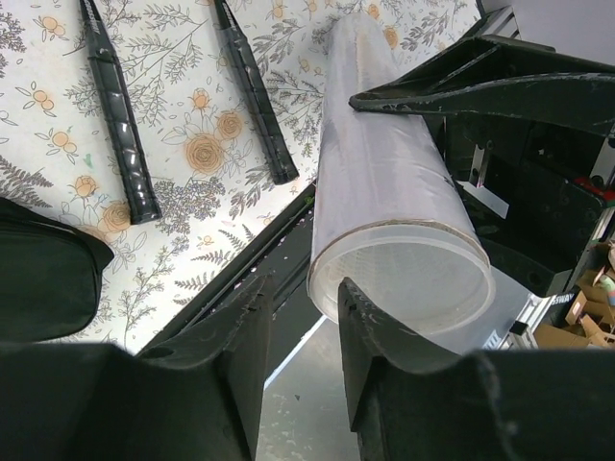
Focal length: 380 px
(1) How far forward is the bag located at 52,263, measured from the fingertips along where the gripper points in inches?
Solution: About 4.2in.
(2) how far left or right do the fingers have to go to be in line with the bag located at 52,263
Measure in inches.
Solution: I'd say 8.7in to the left.
